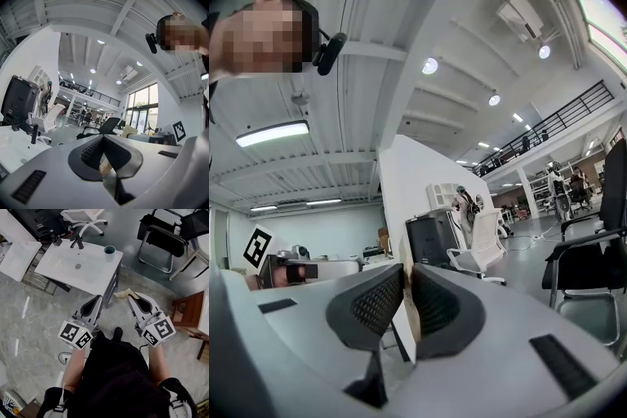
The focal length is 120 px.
less depth (the point at x=362, y=156 vs the point at x=401, y=205):
The point at x=401, y=205
lens-to-point at x=468, y=260 distance:
1.07m
the point at x=397, y=153 camera depth:
3.04m
